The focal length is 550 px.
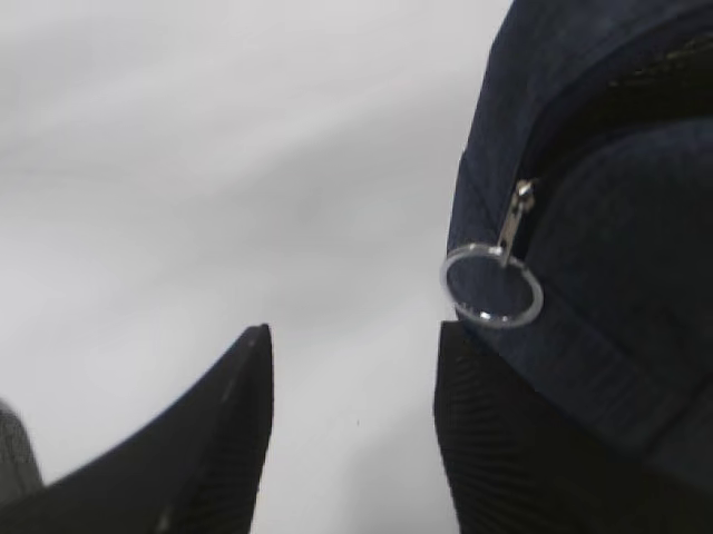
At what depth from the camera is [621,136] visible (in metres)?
0.12

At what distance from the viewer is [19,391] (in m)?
0.24

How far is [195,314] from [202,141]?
0.14 meters

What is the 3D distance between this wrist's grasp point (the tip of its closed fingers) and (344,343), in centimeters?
12.8

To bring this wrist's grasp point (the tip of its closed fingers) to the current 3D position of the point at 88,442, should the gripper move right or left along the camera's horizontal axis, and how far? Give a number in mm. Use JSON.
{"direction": "left", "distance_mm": 108}

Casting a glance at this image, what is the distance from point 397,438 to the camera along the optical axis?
0.708 ft

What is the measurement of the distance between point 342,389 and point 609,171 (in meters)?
0.15

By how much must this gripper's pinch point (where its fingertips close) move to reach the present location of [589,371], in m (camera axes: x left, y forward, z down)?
(-0.067, 0.036, 0.010)

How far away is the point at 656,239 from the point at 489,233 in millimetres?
65

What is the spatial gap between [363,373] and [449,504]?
62 millimetres

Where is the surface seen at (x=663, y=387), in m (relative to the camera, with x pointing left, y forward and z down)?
(-0.077, 0.140, 0.036)

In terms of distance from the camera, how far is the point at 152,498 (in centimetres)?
6.2

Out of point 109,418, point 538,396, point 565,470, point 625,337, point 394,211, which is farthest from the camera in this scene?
point 394,211

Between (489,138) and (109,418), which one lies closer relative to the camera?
(489,138)

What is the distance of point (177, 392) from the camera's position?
23.5cm

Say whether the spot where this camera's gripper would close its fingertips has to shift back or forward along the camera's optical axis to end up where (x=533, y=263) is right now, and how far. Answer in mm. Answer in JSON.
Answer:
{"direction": "forward", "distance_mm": 34}

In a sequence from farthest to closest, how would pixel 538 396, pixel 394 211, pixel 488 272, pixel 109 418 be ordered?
pixel 394 211, pixel 109 418, pixel 488 272, pixel 538 396

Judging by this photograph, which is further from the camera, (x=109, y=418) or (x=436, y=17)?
(x=436, y=17)

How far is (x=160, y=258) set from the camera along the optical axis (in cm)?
29.0

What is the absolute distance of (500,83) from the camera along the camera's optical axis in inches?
5.99

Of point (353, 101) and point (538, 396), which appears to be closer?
point (538, 396)

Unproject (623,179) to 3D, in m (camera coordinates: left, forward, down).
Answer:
(-0.056, 0.116, -0.014)

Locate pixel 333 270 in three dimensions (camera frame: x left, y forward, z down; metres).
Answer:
(0.013, 0.278, 0.012)

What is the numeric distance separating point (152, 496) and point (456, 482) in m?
0.06

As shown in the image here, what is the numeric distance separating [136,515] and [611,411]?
13.9cm

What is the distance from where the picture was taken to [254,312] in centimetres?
26.3

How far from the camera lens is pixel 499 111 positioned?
0.15 meters
